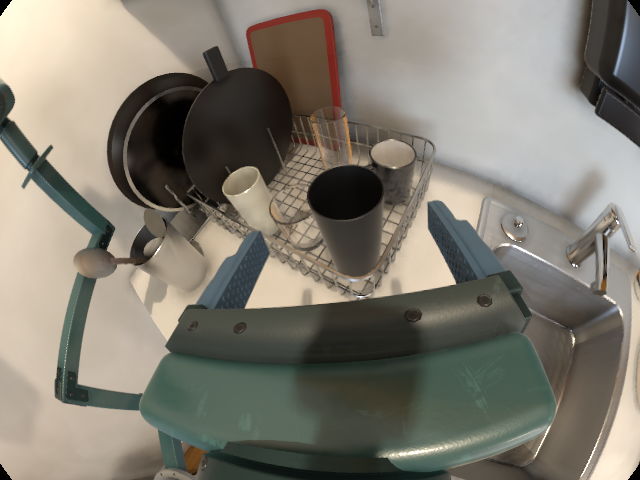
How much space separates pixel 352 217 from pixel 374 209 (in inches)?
4.99

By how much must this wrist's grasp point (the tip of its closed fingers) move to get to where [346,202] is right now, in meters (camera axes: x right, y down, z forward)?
(0.022, -0.046, 0.177)

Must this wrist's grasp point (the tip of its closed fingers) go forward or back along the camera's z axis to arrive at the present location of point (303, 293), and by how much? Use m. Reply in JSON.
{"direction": "forward", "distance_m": 0.224}

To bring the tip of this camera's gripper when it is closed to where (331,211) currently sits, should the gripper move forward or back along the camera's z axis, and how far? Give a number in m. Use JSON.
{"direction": "forward", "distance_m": 0.178}

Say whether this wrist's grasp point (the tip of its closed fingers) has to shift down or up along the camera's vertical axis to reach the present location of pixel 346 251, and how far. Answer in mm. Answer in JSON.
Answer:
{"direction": "down", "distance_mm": 21}

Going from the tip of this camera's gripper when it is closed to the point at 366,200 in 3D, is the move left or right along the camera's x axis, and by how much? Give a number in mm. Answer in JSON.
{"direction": "right", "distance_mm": 48}

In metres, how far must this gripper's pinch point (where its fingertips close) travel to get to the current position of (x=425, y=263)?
0.262

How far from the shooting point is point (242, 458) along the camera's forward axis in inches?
1.14

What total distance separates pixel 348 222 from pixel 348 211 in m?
0.117

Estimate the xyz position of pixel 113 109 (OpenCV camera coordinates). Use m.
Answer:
(-0.436, -0.276, 0.305)

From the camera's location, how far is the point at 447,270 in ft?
1.120

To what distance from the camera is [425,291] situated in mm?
61

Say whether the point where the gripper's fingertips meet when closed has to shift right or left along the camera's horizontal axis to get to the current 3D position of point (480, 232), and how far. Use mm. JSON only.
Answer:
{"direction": "right", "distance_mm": 274}

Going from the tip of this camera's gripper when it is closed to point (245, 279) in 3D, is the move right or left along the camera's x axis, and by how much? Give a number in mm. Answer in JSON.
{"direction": "left", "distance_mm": 58}

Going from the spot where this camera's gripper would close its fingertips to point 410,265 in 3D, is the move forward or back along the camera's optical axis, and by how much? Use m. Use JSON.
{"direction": "forward", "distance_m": 0.209}

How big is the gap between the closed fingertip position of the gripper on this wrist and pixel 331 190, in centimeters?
16.1

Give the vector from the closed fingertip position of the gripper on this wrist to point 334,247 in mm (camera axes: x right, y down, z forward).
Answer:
(3, 16, 137)

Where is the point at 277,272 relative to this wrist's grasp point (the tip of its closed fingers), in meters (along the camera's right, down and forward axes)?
(-0.090, 0.064, 0.254)

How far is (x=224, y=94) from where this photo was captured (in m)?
0.314

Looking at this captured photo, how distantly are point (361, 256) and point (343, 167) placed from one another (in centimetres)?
11.4
